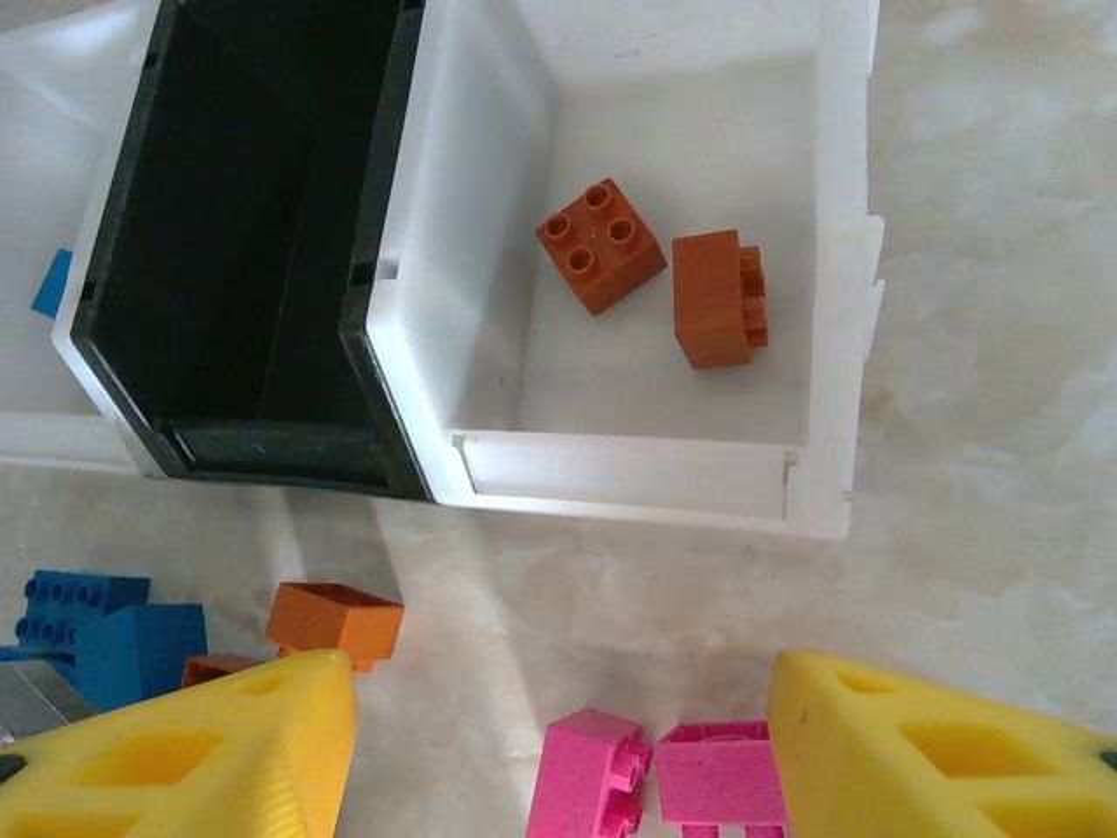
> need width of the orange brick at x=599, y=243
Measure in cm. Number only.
3.1
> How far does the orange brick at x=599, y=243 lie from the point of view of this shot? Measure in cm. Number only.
22.7
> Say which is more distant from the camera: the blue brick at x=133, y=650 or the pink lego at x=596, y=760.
blue brick
